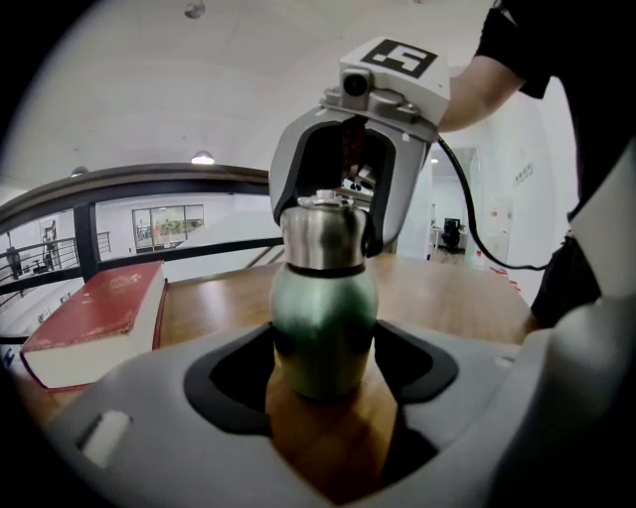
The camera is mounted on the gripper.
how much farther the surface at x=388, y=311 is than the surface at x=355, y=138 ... 0.09 meters
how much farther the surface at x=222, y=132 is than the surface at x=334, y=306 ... 2.51 meters
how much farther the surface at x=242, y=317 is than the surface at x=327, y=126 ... 0.08 meters
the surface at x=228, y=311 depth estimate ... 0.18 meters
